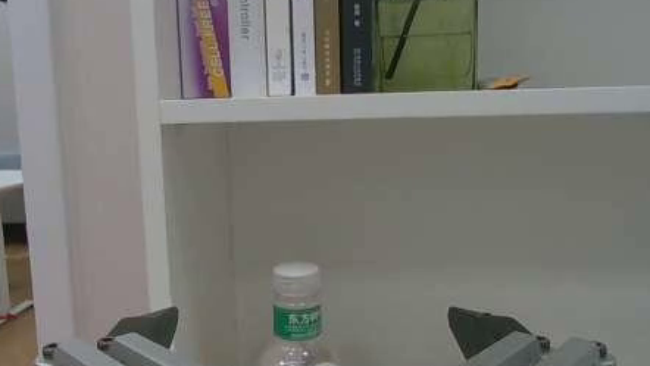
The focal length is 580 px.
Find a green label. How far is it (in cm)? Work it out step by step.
Position in the image: (293, 324)
Opposite edges: (274, 323), (321, 323)
Span in the image = 321 − 274 = 47 px
True span ≈ 3.9 cm
Depth = focal length × true span / span in the image = 580 × 3.9 / 47 = 48.1 cm
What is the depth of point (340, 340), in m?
0.690
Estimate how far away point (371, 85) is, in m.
0.478
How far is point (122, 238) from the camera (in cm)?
71.1
